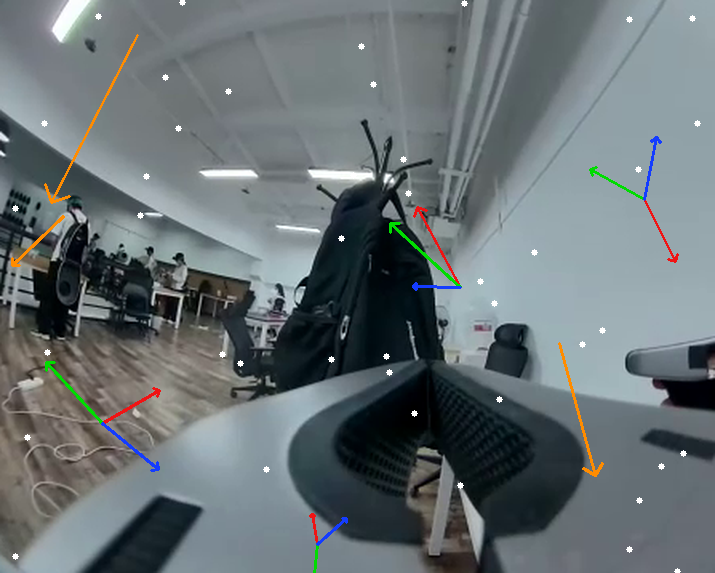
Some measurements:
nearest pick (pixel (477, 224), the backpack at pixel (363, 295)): The backpack at pixel (363, 295)
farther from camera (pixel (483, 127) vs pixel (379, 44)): Pixel (379, 44)
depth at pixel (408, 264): 0.6 m
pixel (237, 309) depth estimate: 2.9 m
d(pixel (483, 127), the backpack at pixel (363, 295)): 1.9 m
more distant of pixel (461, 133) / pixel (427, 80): Pixel (427, 80)
